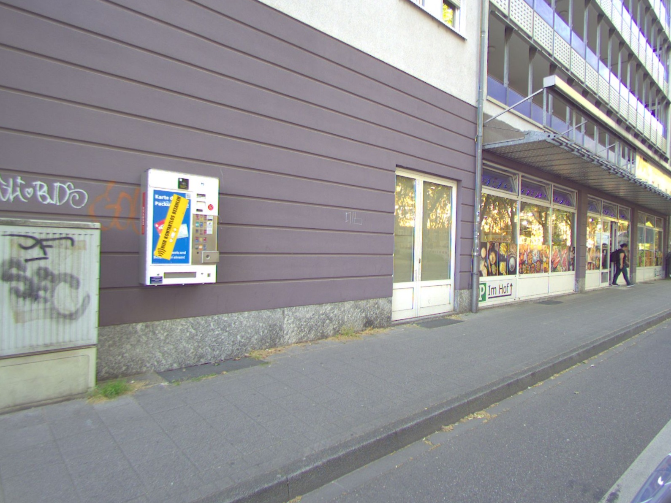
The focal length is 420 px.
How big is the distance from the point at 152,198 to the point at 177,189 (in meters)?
0.26

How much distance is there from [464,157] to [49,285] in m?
6.74

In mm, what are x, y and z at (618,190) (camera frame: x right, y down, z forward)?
(10591, -2195, 15369)

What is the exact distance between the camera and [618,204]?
1551cm

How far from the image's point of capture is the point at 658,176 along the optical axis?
13.3 m

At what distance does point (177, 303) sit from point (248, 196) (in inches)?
54.1

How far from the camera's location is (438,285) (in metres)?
7.59

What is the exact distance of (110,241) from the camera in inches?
152

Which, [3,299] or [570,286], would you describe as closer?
[3,299]

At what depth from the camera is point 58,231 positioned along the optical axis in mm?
3306

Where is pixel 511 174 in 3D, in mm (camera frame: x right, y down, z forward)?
(4224, -1771, 9926)

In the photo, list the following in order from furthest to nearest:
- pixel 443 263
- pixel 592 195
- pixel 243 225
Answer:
pixel 592 195, pixel 443 263, pixel 243 225

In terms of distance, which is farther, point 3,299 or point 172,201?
point 172,201

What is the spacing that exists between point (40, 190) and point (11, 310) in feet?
3.20

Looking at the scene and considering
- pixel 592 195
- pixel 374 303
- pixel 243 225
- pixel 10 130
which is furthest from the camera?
pixel 592 195

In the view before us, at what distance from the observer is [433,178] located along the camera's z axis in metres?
7.37

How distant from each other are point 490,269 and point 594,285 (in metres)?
6.91

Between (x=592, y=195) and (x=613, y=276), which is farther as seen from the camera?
(x=613, y=276)

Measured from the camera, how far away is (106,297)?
3.84 meters

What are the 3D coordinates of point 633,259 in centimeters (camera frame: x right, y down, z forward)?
(1199, 30, 1659)

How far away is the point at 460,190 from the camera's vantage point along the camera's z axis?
7856 mm

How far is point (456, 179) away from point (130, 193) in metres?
5.76

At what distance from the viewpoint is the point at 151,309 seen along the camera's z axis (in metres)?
4.10
